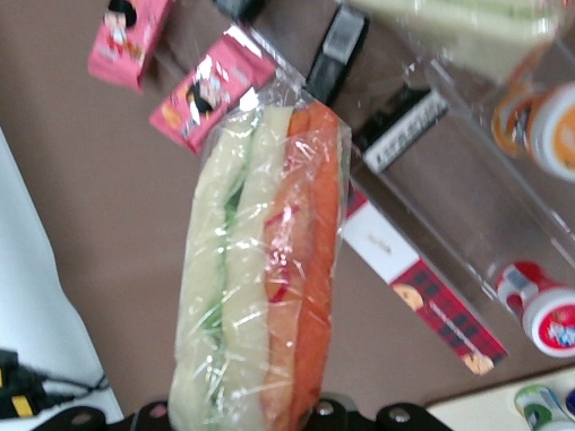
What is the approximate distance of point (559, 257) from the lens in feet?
1.678

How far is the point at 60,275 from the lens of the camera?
1.855ft

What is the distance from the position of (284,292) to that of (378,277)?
446mm

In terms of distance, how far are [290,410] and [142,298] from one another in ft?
1.678

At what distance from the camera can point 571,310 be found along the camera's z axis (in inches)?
13.70

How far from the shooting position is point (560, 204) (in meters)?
0.490

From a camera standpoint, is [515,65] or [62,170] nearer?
[515,65]

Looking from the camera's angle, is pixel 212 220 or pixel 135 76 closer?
pixel 212 220

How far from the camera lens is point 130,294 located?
56.6 cm

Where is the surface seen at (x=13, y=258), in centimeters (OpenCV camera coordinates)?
(-35.8, 5.6, 56.2)

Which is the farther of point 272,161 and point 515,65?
point 515,65

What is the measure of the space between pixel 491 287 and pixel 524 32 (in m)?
0.381

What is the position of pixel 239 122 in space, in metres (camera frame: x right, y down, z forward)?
(-0.015, -0.030, 0.140)

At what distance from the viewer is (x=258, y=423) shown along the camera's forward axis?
0.094 meters

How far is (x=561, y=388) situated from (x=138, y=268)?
57.1cm

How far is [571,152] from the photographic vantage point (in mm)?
251

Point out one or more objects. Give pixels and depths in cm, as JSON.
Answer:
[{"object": "sandwich", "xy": [258, 287], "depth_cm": 10.7}]

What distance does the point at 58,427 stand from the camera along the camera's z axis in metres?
0.102
